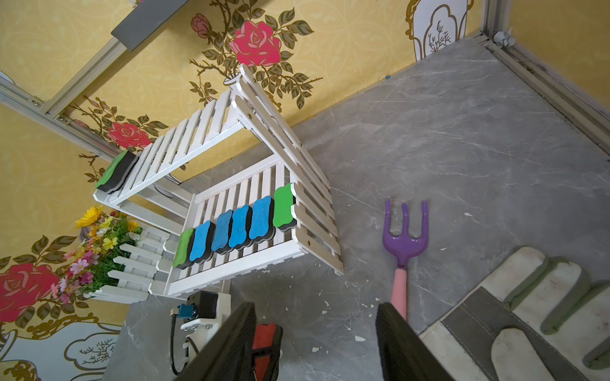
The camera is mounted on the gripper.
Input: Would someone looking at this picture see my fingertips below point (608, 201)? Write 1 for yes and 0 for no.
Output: 1
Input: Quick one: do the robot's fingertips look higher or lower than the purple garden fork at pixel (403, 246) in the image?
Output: lower
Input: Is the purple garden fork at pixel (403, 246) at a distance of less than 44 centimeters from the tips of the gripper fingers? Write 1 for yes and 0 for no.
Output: 1
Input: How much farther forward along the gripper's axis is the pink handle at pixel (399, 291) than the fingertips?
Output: 6.5 inches
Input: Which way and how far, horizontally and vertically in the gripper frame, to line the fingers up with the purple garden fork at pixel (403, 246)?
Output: 6.0 inches to the right, 5.9 inches down
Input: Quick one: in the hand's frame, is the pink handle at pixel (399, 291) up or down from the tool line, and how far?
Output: 7.2 inches down
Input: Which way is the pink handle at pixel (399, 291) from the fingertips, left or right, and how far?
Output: 5.1 inches to the right
